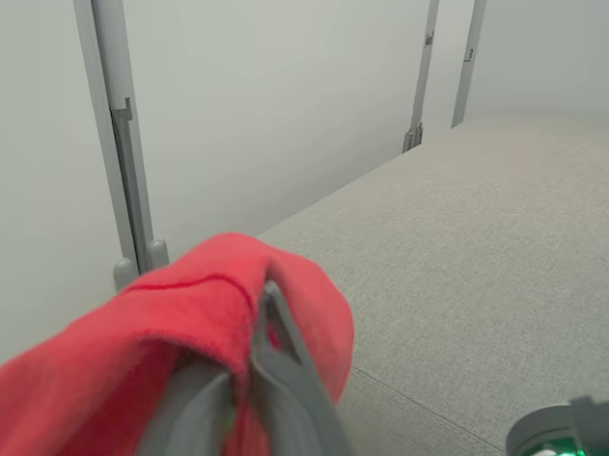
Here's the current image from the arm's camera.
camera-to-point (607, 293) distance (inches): 20.6
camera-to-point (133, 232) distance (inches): 31.6
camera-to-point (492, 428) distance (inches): 15.4
